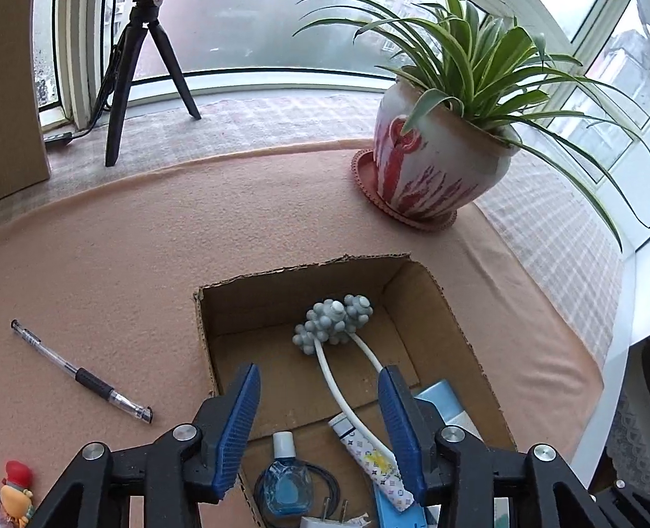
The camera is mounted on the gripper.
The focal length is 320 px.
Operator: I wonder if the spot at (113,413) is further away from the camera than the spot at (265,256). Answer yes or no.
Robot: No.
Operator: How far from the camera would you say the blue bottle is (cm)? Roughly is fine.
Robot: About 16cm.
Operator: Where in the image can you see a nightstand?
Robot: This image doesn't seem to have a nightstand in it.
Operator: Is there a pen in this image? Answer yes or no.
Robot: Yes.
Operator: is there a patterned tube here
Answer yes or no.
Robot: Yes.
